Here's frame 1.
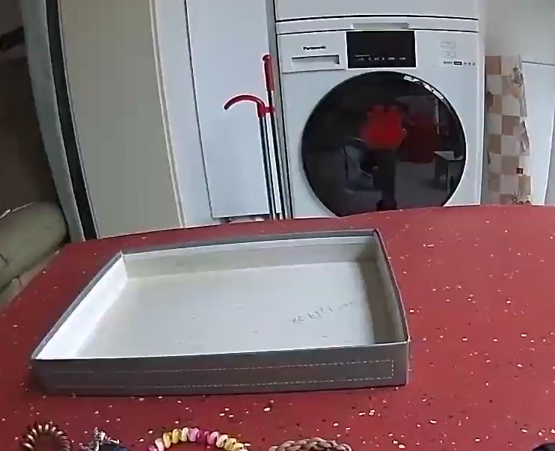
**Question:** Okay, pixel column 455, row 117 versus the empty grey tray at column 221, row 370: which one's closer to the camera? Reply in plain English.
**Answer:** That's the empty grey tray at column 221, row 370.

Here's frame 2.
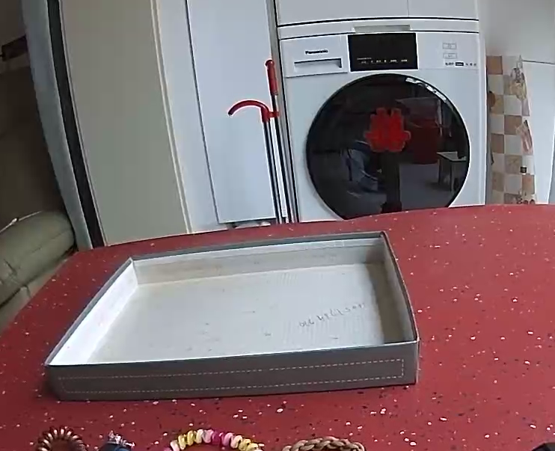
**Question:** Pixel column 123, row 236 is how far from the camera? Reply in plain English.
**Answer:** Depth: 123.0 centimetres.

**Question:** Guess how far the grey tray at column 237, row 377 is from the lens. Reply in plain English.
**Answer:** Its depth is about 30.8 centimetres.

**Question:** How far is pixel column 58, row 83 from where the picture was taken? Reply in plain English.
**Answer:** Roughly 110.4 centimetres from the viewpoint.

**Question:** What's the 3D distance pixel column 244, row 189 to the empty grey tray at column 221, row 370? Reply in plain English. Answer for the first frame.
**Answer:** Close to 120.2 centimetres.

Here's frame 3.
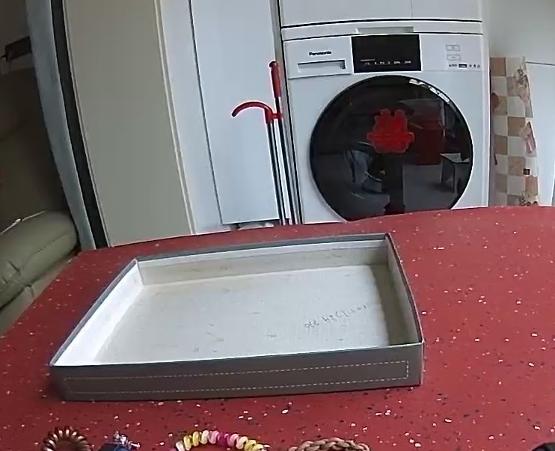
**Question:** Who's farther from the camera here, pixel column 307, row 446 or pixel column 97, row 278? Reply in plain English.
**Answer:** pixel column 97, row 278

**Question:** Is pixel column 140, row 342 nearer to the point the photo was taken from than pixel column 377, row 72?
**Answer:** Yep.

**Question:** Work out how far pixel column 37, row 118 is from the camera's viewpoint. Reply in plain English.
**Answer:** Somewhere near 148.0 centimetres.

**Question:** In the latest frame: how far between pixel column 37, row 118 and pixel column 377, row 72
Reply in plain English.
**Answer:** Just about 115.8 centimetres.

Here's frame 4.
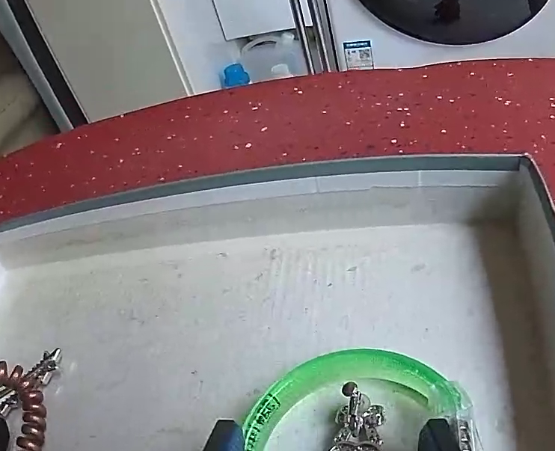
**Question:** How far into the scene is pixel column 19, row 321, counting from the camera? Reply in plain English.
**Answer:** I'd estimate 21.9 centimetres.

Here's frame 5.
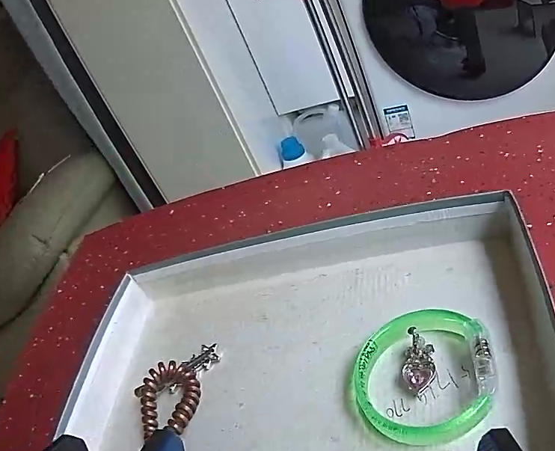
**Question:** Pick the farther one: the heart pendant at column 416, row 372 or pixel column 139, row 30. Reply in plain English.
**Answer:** Pixel column 139, row 30 is the farther one.

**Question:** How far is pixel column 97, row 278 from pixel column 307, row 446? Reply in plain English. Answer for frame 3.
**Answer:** 42.6 centimetres or so.

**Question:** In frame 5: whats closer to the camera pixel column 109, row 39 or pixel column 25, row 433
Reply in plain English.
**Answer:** That would be pixel column 25, row 433.

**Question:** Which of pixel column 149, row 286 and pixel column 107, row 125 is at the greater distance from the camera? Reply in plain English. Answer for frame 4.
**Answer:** The farther one is pixel column 107, row 125.

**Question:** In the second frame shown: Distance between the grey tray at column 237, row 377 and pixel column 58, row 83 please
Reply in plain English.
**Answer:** About 109.6 centimetres.

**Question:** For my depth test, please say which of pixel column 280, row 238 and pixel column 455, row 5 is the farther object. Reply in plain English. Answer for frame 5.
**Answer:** That would be pixel column 455, row 5.

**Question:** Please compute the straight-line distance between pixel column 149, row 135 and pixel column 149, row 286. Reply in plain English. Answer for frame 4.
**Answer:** About 14.9 centimetres, straight-line.

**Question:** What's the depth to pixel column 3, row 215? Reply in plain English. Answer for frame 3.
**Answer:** It's roughly 138.8 centimetres from the lens.

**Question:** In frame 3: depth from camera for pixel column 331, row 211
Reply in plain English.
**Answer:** Roughly 144.0 centimetres.

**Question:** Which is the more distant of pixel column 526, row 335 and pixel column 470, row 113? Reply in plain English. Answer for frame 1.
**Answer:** Pixel column 470, row 113 is the farther one.

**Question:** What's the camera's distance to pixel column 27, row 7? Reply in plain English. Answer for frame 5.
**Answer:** That's 85.2 centimetres.

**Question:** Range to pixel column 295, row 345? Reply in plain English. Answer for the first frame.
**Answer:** The depth is 35.0 centimetres.

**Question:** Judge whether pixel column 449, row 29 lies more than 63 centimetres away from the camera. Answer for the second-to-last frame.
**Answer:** Yep.

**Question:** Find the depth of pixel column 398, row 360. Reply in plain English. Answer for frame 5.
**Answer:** Pixel column 398, row 360 sits about 23.2 centimetres away.

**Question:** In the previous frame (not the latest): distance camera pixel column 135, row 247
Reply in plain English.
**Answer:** That's 22.5 centimetres.

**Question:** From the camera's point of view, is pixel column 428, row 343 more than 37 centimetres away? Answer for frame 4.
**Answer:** Nope.

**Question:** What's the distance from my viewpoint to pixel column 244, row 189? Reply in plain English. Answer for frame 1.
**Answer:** About 148.2 centimetres from the camera.

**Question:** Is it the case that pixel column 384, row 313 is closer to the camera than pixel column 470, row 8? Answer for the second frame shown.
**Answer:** Yep.

